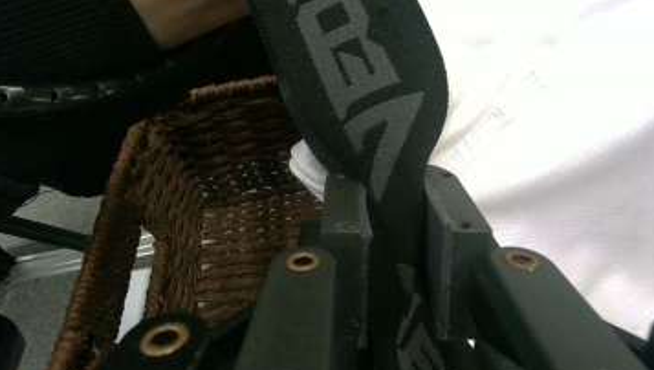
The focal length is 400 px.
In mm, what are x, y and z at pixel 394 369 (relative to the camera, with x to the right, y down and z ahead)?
(13, 34, 74)

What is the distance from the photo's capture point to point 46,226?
1.189 m

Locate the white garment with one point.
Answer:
(605, 140)

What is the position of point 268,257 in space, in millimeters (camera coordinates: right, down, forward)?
(-46, 57, 320)

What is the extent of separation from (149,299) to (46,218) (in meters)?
1.287

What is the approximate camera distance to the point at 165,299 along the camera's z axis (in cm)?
25.2

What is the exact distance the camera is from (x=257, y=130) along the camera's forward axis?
1.045ft

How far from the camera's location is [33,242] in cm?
127.1

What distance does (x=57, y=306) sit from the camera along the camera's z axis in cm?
116.4

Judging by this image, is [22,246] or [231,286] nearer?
[231,286]

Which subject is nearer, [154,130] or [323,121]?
[323,121]

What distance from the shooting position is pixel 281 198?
1.196ft

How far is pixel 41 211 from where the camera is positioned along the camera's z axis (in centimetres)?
130.0

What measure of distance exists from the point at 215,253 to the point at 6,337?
13.4 centimetres

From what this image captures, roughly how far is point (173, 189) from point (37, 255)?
125.7 centimetres

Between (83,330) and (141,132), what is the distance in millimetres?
137

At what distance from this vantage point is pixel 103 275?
0.198m

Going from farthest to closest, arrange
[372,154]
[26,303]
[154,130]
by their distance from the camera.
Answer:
[26,303]
[154,130]
[372,154]
